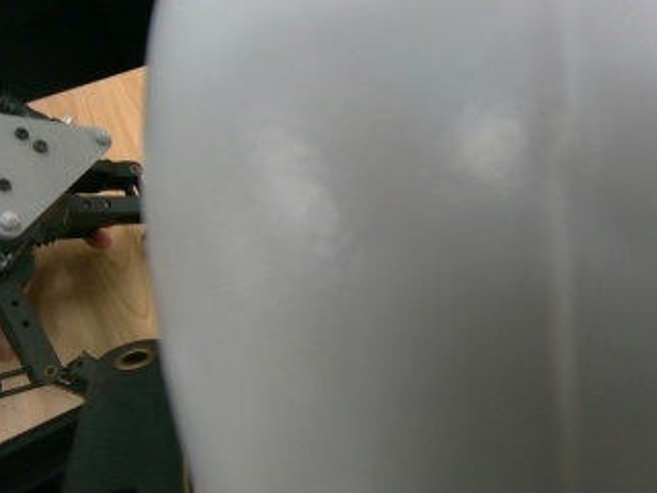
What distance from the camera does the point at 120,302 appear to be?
27.8 cm

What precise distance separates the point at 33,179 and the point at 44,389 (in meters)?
0.131

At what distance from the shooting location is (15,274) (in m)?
0.205

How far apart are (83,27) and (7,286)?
106.4cm

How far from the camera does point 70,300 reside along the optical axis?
280 mm

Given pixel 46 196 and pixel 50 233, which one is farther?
pixel 50 233

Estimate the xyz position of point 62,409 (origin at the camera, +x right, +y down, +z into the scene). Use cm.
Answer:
(-13.8, 8.5, 23.8)

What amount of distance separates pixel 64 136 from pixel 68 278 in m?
0.139

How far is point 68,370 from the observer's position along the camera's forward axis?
210 millimetres

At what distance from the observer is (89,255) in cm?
30.0

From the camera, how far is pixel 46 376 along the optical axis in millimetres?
202

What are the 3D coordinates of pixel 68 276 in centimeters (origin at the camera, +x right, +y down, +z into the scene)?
(-16.5, 1.9, 29.1)

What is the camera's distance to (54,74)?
1.061 m

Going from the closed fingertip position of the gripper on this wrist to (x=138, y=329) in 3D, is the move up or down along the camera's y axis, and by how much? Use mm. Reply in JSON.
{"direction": "down", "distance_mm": 42}

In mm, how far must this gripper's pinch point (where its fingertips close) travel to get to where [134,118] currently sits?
344

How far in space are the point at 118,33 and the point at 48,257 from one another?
3.142 ft

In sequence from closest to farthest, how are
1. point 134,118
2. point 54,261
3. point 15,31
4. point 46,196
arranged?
point 46,196 < point 54,261 < point 134,118 < point 15,31

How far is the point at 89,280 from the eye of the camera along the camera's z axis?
11.35 inches

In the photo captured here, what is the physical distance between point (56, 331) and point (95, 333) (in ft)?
0.078

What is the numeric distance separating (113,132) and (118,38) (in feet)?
2.808

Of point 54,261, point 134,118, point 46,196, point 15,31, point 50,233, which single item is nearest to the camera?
point 46,196

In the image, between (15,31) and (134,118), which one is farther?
(15,31)

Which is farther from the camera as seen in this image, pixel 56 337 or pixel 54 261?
pixel 54 261

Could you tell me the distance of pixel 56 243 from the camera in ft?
1.006

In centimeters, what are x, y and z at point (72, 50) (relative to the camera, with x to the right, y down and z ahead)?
(-58.6, -45.1, 105.0)

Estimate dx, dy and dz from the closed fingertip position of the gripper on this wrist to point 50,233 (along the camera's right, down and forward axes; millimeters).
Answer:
(-149, -13, 111)
